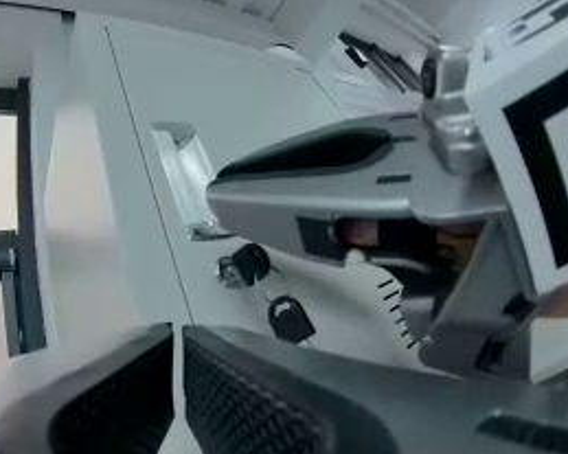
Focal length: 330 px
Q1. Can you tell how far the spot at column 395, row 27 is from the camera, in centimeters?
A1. 515.3 cm.

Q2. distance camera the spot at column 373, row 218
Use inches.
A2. 4.8 in.

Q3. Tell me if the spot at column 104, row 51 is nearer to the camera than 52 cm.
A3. Yes.

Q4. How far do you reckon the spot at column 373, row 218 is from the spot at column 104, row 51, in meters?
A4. 0.289 m.

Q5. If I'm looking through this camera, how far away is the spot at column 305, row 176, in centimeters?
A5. 14.5 cm.

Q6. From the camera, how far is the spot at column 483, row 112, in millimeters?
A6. 81 mm.

